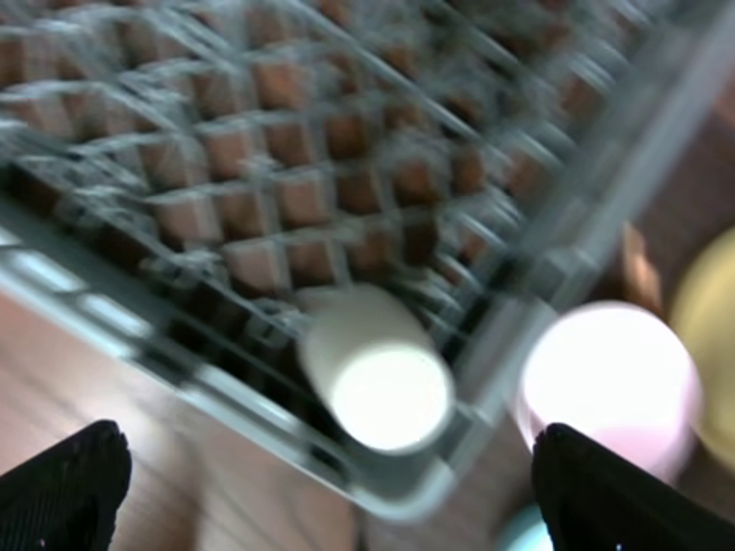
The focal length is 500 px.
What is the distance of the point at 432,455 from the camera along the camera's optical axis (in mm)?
264

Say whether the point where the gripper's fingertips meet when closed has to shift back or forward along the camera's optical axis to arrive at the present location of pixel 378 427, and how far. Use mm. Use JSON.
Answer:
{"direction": "forward", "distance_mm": 144}

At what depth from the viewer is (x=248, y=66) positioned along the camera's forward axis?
30.2 cm

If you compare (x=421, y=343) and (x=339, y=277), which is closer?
(x=421, y=343)

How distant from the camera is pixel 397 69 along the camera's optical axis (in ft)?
1.058

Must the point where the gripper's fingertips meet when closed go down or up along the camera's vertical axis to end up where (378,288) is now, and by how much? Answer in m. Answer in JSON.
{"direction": "up", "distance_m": 0.026}

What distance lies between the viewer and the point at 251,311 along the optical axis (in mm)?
311

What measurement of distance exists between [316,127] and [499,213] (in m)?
0.134

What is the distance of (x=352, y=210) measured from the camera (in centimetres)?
32.6

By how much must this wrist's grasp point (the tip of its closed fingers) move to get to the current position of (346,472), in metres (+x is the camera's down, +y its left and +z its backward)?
(0.067, 0.002, -0.159)

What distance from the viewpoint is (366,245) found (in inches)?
12.99

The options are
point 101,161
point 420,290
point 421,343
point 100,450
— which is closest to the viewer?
point 100,450

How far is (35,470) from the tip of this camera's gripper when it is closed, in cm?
4.8

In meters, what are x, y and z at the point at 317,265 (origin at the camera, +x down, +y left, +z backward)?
(-0.006, 0.033, -0.326)

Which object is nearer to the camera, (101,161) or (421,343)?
(421,343)

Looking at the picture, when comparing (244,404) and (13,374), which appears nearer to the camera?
(244,404)

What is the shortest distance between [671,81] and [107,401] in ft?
1.258

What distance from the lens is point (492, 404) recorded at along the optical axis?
254 millimetres

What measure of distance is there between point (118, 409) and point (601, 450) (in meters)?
0.311

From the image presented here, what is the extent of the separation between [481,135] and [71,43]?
259 millimetres

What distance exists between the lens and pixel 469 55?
0.329 metres

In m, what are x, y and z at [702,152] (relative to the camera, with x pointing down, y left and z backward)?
(-0.089, -0.240, -0.378)

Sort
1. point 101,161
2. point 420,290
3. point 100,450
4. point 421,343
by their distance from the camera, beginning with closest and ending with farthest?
1. point 100,450
2. point 421,343
3. point 101,161
4. point 420,290

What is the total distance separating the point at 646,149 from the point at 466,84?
0.118m

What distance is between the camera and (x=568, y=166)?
12.67 inches

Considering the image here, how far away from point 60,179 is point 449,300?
25.5 cm

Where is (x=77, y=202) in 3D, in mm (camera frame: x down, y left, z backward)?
(-44, 175, -285)
